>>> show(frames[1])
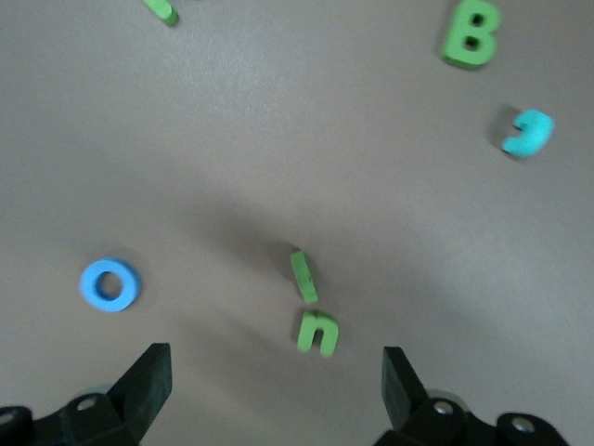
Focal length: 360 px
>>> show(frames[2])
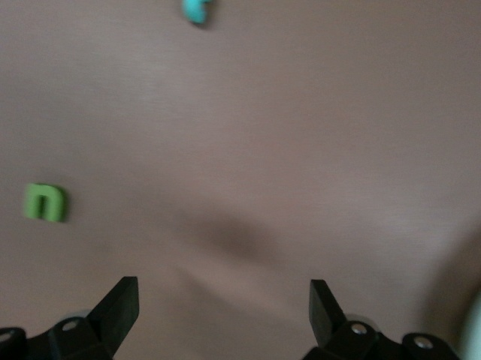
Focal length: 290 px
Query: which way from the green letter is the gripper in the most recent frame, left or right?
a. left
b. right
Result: b
